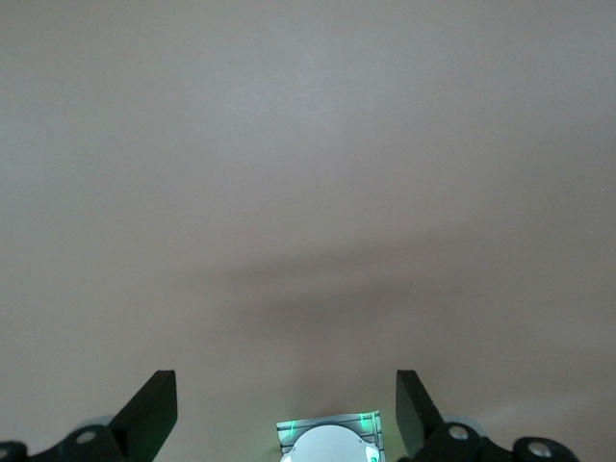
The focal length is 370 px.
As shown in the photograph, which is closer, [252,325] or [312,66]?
[312,66]

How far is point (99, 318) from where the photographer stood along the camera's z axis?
25.82 inches

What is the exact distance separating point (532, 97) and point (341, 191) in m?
0.331

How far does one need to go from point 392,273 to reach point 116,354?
0.514 meters

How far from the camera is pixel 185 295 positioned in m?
0.647

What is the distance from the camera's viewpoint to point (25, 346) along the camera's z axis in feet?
2.189

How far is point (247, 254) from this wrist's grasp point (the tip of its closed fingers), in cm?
47.8

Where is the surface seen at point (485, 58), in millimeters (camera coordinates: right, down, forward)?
(267, -270, 565)

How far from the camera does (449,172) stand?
603 millimetres

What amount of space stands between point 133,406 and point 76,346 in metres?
0.675

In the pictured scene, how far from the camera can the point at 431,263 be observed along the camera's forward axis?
636 mm

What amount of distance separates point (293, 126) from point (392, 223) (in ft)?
0.739

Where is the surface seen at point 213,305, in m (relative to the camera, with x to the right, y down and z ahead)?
(-0.171, 0.123, 0.651)

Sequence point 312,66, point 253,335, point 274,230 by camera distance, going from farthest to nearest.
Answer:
point 253,335 → point 274,230 → point 312,66

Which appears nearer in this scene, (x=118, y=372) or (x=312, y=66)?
(x=312, y=66)

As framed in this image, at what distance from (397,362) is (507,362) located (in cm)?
20.1

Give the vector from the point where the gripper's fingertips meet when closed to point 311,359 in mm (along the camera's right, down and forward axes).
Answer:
(11, 163, 510)

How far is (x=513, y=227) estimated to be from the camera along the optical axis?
622mm

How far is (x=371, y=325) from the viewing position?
0.660 metres

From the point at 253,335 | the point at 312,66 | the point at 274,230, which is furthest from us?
the point at 253,335

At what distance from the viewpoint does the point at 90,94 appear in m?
0.575

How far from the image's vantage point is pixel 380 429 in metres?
0.706

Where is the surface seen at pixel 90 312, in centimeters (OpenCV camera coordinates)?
(-38.9, 13.6, 65.4)

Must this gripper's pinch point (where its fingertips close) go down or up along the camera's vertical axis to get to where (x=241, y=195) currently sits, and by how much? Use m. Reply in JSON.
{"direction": "up", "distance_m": 0.126}

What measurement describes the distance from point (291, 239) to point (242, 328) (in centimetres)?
18.6

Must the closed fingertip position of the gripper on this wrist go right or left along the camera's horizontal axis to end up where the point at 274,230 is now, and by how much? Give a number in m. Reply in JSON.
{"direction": "left", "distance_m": 0.050}

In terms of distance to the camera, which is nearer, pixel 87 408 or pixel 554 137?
pixel 554 137
